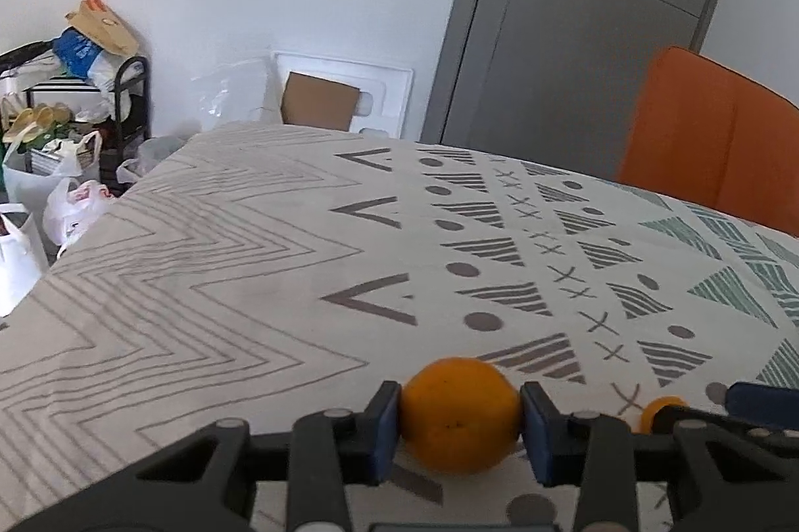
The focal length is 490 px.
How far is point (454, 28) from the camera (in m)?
1.40
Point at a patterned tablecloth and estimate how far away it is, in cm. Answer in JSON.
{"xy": [219, 259], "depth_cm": 22.1}
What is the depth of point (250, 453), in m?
0.09
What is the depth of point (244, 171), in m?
0.30
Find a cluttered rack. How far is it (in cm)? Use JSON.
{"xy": [75, 102], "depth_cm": 115.3}
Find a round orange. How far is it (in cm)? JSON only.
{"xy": [461, 415], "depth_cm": 12.9}
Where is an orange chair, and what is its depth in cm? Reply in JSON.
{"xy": [729, 141], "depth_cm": 71.6}
